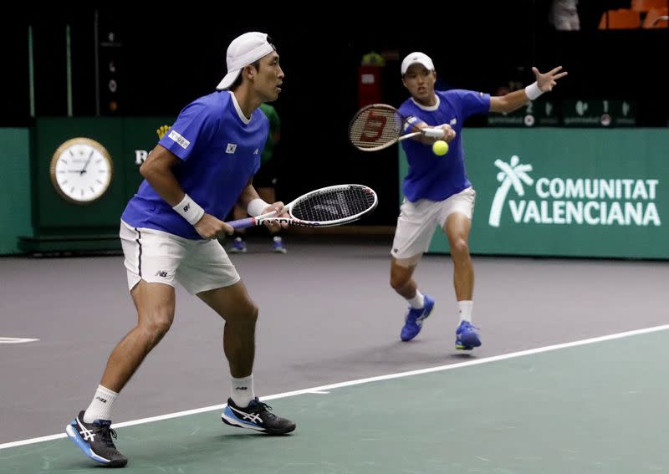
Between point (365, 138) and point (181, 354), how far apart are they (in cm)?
200

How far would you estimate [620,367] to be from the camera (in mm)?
8789

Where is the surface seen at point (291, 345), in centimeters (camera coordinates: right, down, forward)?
(-29, 74, 987)

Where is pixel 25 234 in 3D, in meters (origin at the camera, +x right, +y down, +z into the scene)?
(-3.52, -0.03, 16.64)

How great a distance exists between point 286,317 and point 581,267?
4.34 meters

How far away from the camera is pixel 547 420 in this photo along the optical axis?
283 inches

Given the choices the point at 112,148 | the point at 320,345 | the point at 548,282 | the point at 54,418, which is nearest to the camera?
the point at 54,418

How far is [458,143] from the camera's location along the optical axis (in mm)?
9961

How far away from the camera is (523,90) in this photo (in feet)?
32.6

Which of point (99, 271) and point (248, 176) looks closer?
point (248, 176)

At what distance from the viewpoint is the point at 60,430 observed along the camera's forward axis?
7.13 metres

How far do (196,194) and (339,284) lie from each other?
6.89 metres

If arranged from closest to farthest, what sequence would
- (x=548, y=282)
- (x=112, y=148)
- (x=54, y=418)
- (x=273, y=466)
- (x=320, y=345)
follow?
(x=273, y=466)
(x=54, y=418)
(x=320, y=345)
(x=548, y=282)
(x=112, y=148)

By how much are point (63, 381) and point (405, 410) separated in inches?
86.3

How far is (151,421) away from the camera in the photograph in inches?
288

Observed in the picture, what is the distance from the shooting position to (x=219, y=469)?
20.6 ft

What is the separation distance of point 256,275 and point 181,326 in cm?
355

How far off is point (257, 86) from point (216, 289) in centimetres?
97

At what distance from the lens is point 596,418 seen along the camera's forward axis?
7.25 meters

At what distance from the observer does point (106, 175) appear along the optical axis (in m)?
16.4

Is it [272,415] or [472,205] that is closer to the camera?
[272,415]

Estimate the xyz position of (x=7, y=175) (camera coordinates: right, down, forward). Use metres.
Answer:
(-3.67, -0.69, 16.38)

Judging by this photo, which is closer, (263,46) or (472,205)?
(263,46)
